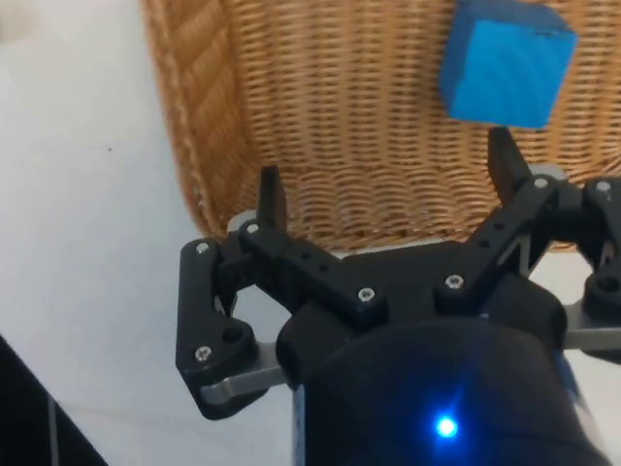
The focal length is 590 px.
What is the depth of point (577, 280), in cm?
44.9
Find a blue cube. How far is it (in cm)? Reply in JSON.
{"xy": [506, 67], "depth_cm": 28.2}
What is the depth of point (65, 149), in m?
0.401
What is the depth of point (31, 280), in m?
0.477
